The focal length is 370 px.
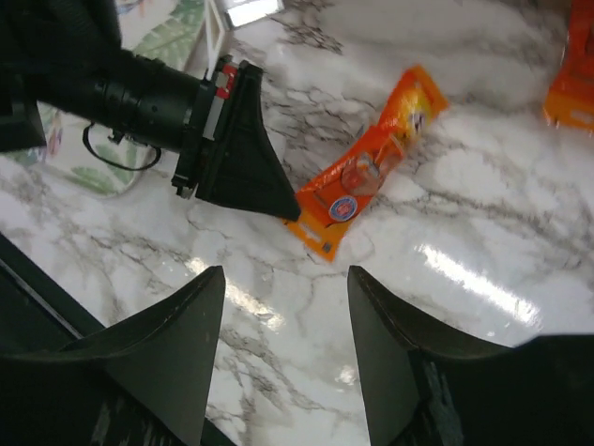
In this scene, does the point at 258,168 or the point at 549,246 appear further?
the point at 549,246

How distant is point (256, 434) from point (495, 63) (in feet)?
1.364

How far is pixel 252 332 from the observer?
1.185ft

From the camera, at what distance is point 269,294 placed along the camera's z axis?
0.361 metres

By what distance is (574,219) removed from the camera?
12.23 inches

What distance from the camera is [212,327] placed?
0.127m

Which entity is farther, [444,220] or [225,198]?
[444,220]

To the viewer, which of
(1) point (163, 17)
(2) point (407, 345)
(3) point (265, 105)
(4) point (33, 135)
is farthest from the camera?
(1) point (163, 17)

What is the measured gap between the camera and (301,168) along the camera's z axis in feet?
1.207

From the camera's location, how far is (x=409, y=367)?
6.6 centimetres

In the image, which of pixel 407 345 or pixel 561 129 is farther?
pixel 561 129

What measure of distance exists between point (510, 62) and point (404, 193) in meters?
0.155

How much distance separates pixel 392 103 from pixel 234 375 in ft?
0.966

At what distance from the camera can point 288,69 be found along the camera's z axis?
1.253 feet

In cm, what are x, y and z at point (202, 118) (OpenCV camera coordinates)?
(-6.2, -6.8, 24.2)

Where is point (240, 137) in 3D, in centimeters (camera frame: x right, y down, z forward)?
(-4.1, -6.2, 26.6)

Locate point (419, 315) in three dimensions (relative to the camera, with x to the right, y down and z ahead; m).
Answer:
(0.031, 0.023, 0.092)

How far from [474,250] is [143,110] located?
0.290 m

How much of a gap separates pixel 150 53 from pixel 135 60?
19.6 cm

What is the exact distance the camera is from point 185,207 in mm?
391

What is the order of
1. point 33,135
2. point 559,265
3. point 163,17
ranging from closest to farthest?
point 33,135 < point 559,265 < point 163,17

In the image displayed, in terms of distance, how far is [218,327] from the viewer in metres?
0.135

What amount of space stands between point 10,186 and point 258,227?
0.321 meters
